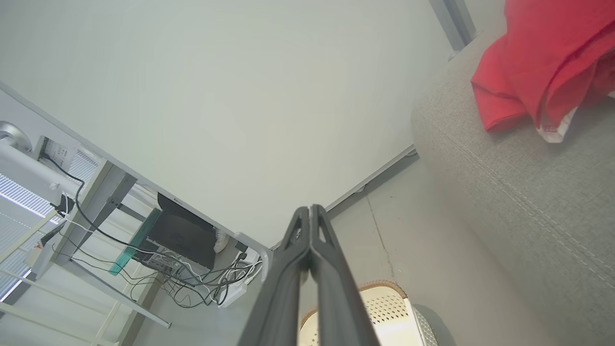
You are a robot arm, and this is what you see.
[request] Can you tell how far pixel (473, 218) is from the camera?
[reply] Along the camera's viewing axis, pixel (473, 218) is 321 mm out.
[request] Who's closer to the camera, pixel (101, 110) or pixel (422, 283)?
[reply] In the depth comparison of pixel (101, 110) and pixel (422, 283), the closer one is pixel (422, 283).
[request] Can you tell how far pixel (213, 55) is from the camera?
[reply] From where the picture was taken, pixel (213, 55) is about 618 mm away.
